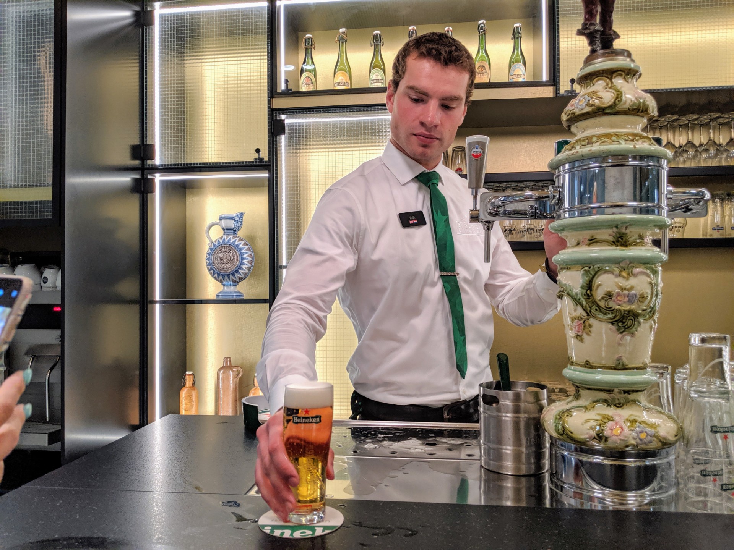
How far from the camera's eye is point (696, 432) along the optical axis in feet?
2.38

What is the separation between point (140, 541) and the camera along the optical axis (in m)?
0.57

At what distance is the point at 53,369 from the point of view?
2.47 meters

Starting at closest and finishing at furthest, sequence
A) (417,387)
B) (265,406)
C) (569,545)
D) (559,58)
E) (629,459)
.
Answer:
1. (569,545)
2. (629,459)
3. (265,406)
4. (417,387)
5. (559,58)

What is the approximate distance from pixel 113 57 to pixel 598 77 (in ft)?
8.38

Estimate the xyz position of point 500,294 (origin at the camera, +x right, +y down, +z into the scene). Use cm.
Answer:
(43, 6, 181)

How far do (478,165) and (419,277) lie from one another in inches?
29.0

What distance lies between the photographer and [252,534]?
595 millimetres

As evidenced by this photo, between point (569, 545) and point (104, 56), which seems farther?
point (104, 56)

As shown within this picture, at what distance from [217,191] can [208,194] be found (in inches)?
2.2

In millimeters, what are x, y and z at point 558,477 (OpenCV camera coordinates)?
(249, 262, 736)

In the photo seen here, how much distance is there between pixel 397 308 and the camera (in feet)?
5.29

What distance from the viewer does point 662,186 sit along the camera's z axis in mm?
697

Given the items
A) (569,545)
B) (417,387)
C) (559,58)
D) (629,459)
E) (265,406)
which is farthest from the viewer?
(559,58)

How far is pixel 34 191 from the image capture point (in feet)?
8.06

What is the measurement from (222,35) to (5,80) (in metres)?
1.00

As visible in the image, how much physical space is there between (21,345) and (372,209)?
1.90 m

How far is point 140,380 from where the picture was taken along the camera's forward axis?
2.81 m

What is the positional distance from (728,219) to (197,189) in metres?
2.63

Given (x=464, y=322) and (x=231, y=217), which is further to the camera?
(x=231, y=217)

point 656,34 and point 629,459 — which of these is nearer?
point 629,459

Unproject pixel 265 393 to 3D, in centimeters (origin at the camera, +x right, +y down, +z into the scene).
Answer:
(-19, 22, 104)

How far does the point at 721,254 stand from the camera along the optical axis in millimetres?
2811
